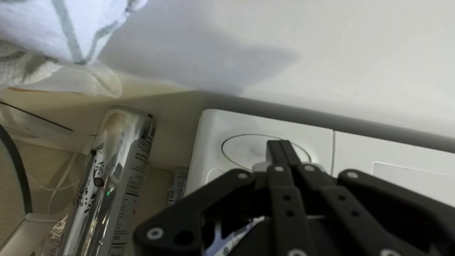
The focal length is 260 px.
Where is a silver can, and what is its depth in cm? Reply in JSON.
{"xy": [98, 226], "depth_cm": 21.8}
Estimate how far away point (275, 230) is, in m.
0.078
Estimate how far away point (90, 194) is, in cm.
22.4
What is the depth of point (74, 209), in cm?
22.4
